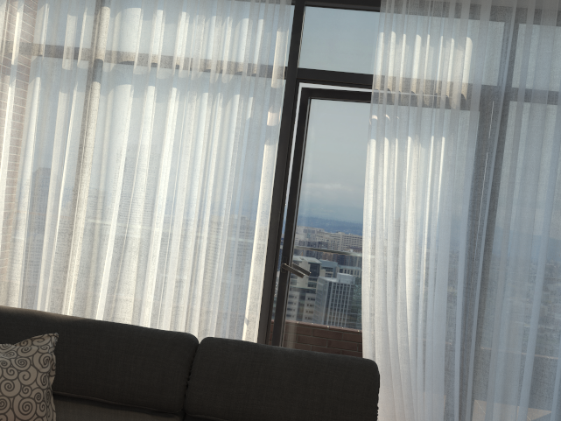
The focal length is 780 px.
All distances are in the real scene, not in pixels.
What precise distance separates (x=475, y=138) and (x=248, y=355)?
79.9 inches

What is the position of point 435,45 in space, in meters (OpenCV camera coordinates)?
(0.82, -0.88, 4.17)

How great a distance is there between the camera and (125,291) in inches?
175

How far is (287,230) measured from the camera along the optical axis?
4.70 m

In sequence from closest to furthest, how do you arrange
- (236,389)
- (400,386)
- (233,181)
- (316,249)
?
(236,389)
(400,386)
(233,181)
(316,249)

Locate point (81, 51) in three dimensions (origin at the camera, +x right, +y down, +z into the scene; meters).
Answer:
(-1.13, -0.91, 4.33)

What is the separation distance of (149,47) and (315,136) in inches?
44.6

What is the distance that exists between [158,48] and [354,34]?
1138 mm

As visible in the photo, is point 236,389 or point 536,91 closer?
point 236,389

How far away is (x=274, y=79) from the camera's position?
4.25 meters

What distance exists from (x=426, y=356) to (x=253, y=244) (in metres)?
1.08

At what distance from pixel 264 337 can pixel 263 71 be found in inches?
59.6

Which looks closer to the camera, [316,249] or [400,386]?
[400,386]

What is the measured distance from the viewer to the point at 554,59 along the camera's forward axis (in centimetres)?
420

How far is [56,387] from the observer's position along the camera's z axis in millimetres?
2636

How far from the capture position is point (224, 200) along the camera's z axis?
4.42 metres

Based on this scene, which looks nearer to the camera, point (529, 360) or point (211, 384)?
point (211, 384)

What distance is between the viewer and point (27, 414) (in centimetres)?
246

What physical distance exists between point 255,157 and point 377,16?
1.11m

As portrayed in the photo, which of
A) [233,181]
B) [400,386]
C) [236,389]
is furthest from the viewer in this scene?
[233,181]

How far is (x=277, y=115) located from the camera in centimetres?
426

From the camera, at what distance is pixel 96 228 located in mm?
4344

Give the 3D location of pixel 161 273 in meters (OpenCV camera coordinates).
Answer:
(-0.67, 0.35, 4.33)
